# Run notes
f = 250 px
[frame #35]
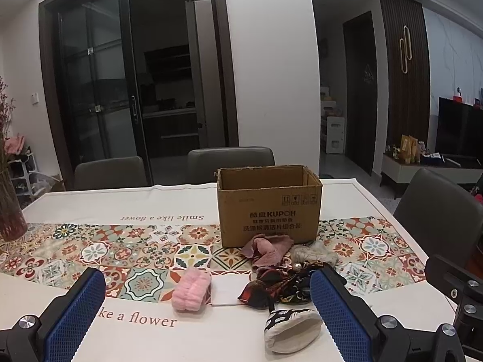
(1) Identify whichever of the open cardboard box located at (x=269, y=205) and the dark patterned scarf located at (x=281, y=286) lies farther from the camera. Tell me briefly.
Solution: Farther: the open cardboard box
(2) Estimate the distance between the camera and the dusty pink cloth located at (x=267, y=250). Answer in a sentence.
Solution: It's roughly 49.7 cm from the lens.
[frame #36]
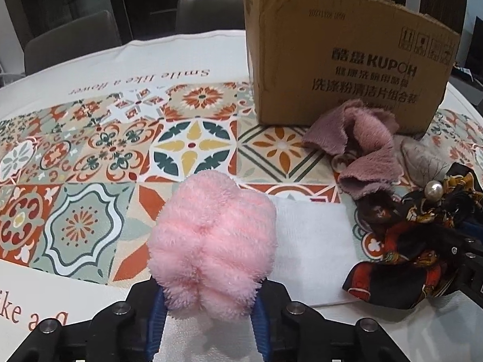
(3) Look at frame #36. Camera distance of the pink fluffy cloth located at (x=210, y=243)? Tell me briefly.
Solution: 9.7 cm from the camera.
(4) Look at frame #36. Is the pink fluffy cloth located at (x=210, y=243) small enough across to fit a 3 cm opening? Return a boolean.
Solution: False
